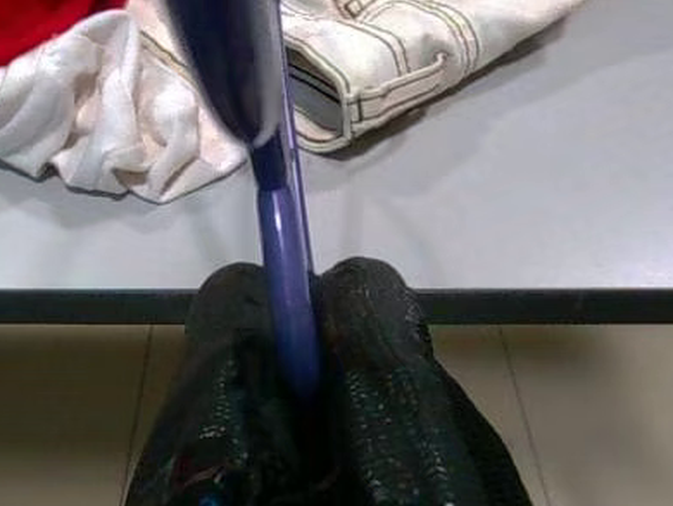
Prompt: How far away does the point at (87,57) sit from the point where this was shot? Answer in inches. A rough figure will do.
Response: 9in.

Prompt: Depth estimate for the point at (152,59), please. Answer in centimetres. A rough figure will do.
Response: 25cm.

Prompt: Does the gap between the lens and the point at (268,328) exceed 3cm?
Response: Yes.

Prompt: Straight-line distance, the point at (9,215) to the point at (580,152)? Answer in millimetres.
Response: 210mm.

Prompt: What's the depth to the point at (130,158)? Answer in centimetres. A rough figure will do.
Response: 24cm.

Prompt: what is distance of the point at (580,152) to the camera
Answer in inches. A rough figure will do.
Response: 11in.

